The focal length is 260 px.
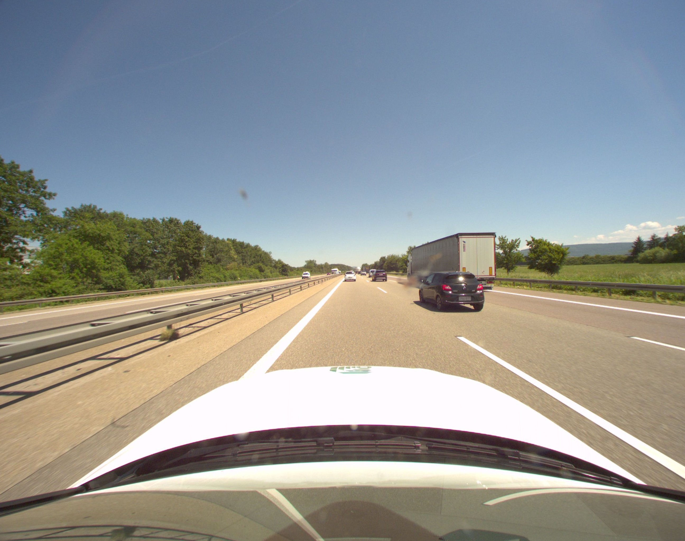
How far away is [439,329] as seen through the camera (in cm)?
651

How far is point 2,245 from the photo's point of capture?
30528mm

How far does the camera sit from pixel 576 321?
7252 mm

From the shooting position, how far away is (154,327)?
16.5 feet

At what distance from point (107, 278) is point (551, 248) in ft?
148

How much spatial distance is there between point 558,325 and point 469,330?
2.56 meters

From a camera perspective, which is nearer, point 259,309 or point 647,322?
point 647,322

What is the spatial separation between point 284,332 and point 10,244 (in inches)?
1819

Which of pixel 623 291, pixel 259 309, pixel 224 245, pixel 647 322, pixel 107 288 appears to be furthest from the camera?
pixel 224 245

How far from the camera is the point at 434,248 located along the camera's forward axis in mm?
22325

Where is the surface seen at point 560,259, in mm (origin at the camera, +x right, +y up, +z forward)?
(19952, 893, 23950)

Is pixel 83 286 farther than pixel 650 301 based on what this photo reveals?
Yes

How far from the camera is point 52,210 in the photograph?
3377 centimetres

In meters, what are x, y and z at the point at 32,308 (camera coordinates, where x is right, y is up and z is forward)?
(-23.80, -2.95, 19.39)

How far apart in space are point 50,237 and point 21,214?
23.5 ft

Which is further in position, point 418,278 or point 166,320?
point 418,278

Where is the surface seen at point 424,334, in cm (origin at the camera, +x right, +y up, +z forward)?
(179, -151, 595)

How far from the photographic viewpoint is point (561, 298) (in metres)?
12.6

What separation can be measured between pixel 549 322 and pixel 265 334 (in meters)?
7.70

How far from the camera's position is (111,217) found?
40.7m

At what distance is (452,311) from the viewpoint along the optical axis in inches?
333

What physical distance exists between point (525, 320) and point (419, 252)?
19993mm

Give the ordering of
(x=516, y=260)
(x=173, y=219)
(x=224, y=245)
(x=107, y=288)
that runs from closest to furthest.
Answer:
(x=107, y=288) < (x=516, y=260) < (x=173, y=219) < (x=224, y=245)
